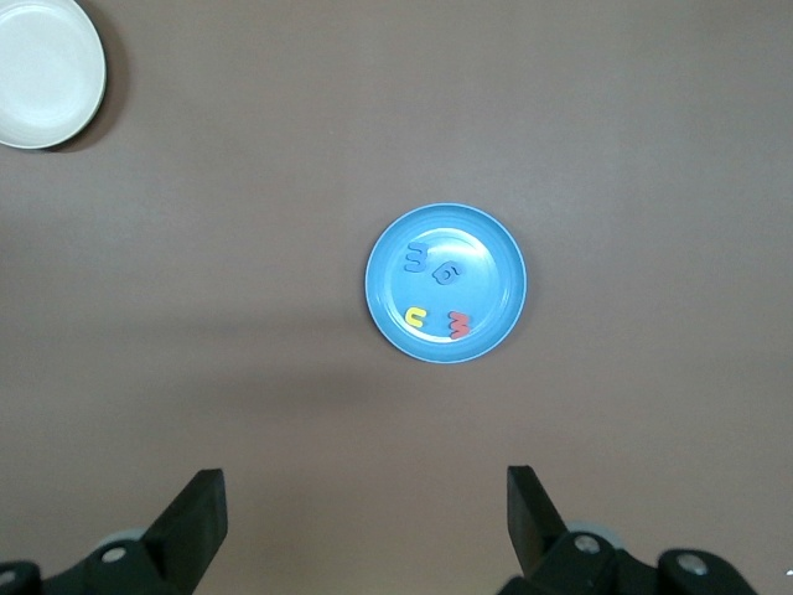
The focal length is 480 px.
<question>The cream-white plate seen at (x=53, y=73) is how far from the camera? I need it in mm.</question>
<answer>Maybe 599 mm.</answer>
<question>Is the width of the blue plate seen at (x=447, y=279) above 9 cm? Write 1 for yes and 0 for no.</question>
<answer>1</answer>
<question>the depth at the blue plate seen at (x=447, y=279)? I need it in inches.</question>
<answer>The depth is 23.8 in.</answer>
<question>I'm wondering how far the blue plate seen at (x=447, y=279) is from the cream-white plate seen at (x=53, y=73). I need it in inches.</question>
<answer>roughly 22.0 in</answer>
